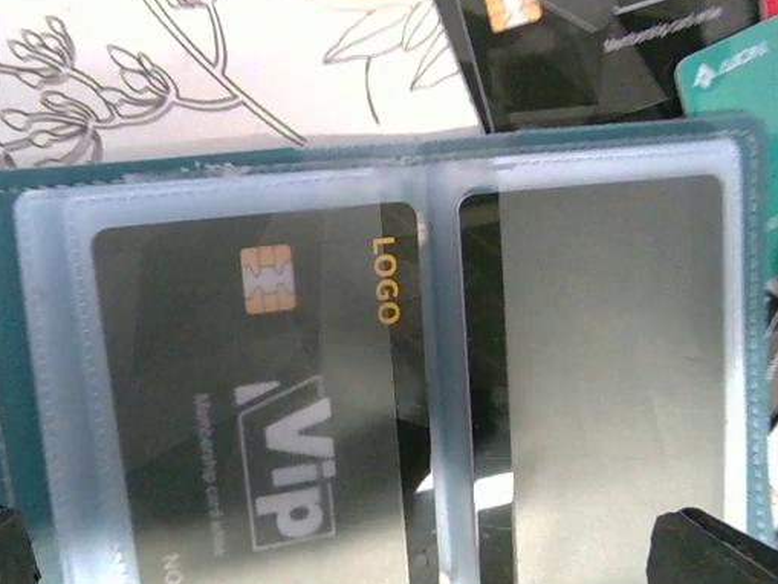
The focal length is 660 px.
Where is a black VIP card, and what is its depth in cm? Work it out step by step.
Pixel: (262, 306)
Endpoints: (123, 457), (429, 431)
Apparent span = √((429 − 123)² + (457 − 431)²) = 307 px
Physical span ≈ 5.3 cm
Depth = focal length × physical span / apparent span = 660 × 5.3 / 307 = 11.4 cm
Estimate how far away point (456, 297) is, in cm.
11.6
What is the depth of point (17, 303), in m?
0.108
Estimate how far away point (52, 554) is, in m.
0.112
